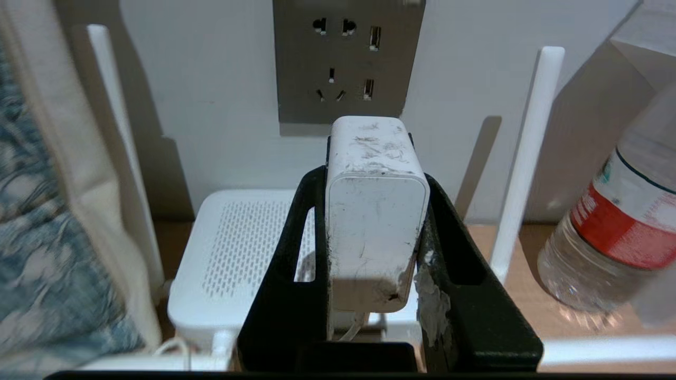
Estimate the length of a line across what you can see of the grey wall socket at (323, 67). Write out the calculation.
Real size: about 8.5 cm
Opposite edges: (275, 67), (412, 67)
Size in pixels = 412 - 275 = 137 px
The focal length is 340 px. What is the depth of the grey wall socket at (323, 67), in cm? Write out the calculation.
Depth = focal length * real size / size in pixels = 340 * 8.5 / 137 = 21.1 cm
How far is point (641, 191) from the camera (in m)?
0.179
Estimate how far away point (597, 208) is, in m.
0.207
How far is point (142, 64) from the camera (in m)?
0.213
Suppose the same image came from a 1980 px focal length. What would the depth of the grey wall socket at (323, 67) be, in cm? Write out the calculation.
Depth = focal length * real size / size in pixels = 1980 * 8.5 / 137 = 122.8 cm
